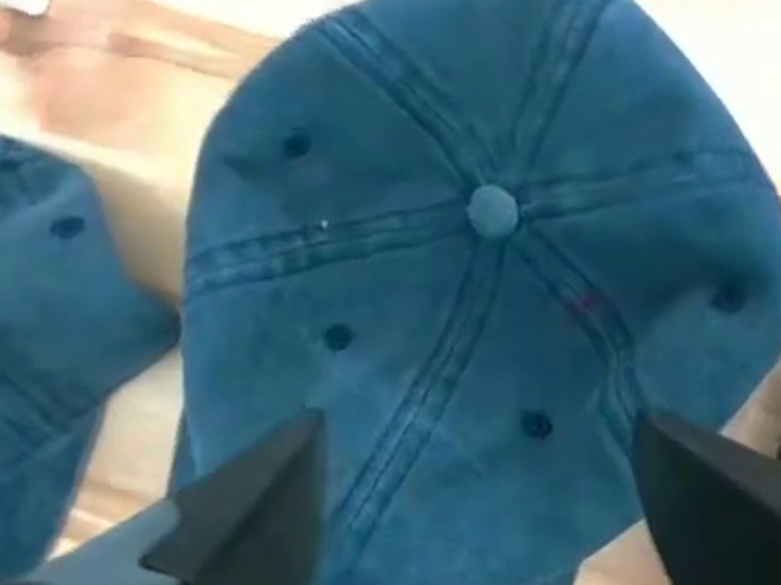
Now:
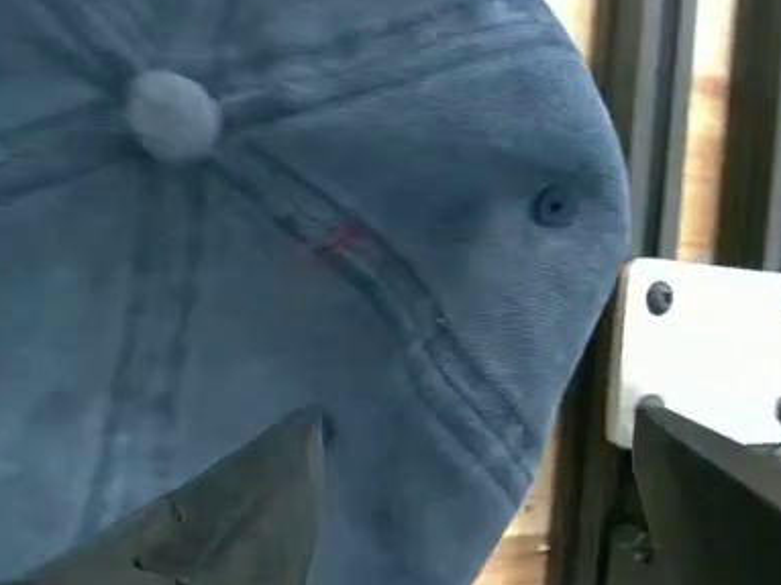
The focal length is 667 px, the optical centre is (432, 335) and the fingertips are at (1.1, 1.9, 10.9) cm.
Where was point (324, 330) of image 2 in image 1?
[561, 359]
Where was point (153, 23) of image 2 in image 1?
[494, 157]
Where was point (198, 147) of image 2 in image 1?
[503, 231]
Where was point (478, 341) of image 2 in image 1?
[648, 380]
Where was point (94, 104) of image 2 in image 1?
[453, 201]
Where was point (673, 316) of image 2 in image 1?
out of view
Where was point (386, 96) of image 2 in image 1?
[622, 209]
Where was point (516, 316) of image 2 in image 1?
[679, 368]
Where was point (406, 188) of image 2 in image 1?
[629, 272]
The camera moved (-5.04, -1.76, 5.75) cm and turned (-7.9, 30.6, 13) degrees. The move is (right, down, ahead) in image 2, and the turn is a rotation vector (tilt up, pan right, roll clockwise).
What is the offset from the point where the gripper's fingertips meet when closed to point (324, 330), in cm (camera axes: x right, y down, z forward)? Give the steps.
Same point in image 1: (561, 359)
Lens distortion: small
Without the rotation = (561, 359) rotated by (7.9, -30.6, -13) degrees = (187, 276)
Shift in x = 187 - 324 = -137 px
Pixels from centre = 187 - 432 = -245 px
Depth = (focal length * move right - pixels from centre * move ahead) / shift = (667 * (-5.04) - (-245) * 5.75) / (-137) = (-3361.68 - (-1408.75)) / (-137) = -1952.93 / (-137) = 14.3 cm
Right of the camera = (x - centre x) * depth / focal length = (324 - 432) * 14.3 / 667 = -2.3 cm
Down from the camera = (y - centre y) * depth / focal length = (330 - 335) * 14.3 / 667 = -0.1 cm
Offset = (right, down, depth) - fingertips = (-2.3, -0.1, 14.3) - (1.1, 1.9, 10.9) = (-3.4, -2.0, 3.4) cm
Between the fingers? no
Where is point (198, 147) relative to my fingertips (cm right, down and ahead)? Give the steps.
Same point in image 1: (503, 231)
Lens distortion: small
Without the rotation = (503, 231) rotated by (7.9, -30.6, -13) degrees = (84, 146)
Shift in x = 84 - 198 = -114 px
Pixels from centre = 84 - 432 = -348 px
Depth = (focal length * move right - pixels from centre * move ahead) / shift = (667 * (-5.04) - (-348) * 5.75) / (-114) = (-3361.68 - (-2001)) / (-114) = -1360.68 / (-114) = 11.9 cm
Right of the camera = (x - centre x) * depth / focal length = (198 - 432) * 11.9 / 667 = -4.2 cm
Down from the camera = (y - centre y) * depth / focal length = (147 - 335) * 11.9 / 667 = -3.4 cm
Offset = (right, down, depth) - fingertips = (-4.2, -3.4, 11.9) - (1.1, 1.9, 10.9) = (-5.3, -5.3, 1.0) cm
Between the fingers? no
